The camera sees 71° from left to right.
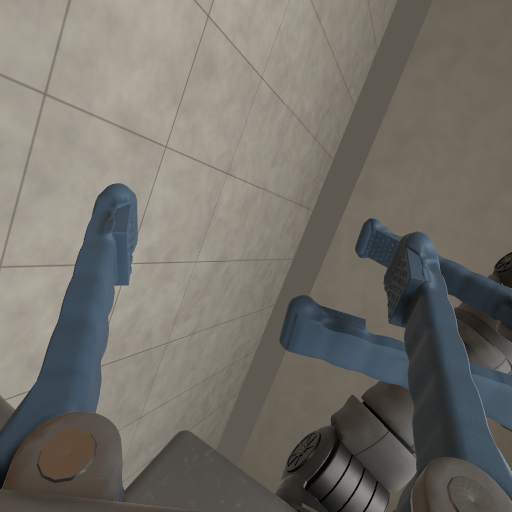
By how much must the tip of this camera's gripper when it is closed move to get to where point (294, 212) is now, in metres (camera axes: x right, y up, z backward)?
(0.379, 0.425, -3.379)

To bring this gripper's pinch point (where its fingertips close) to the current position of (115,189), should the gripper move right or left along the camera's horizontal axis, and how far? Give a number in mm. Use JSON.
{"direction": "left", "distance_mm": 66}

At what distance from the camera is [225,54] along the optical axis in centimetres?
177.8

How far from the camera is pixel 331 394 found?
554.5cm

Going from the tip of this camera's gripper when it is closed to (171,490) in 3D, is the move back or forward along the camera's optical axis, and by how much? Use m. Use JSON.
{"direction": "forward", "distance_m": 0.192}

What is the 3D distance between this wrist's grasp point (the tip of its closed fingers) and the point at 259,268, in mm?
3168

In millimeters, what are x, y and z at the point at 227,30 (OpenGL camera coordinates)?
(-138, 1090, -1722)

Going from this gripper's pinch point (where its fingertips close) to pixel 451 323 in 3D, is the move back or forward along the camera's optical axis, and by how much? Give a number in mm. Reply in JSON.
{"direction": "back", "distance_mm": 55}

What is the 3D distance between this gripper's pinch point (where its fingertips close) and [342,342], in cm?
6.5

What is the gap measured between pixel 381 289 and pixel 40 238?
4.766m

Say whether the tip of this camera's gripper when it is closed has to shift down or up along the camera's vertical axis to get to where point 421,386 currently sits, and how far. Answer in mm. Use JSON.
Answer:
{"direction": "down", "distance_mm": 50}

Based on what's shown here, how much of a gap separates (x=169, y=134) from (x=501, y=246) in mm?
4687

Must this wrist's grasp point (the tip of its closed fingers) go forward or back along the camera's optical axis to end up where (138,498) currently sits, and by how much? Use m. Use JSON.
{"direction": "forward", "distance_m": 0.181}

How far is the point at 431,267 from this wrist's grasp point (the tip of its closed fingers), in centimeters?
7.5

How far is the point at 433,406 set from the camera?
0.096 meters

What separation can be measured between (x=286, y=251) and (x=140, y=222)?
89.66 inches

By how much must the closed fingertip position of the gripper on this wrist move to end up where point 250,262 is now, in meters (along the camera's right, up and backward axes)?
(-0.053, -0.066, -2.924)

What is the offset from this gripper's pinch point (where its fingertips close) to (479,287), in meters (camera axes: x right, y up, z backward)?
(0.148, -0.031, -0.069)

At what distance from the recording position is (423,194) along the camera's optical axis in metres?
5.013

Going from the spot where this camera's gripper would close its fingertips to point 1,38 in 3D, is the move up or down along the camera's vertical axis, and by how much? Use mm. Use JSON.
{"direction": "up", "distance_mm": 588}
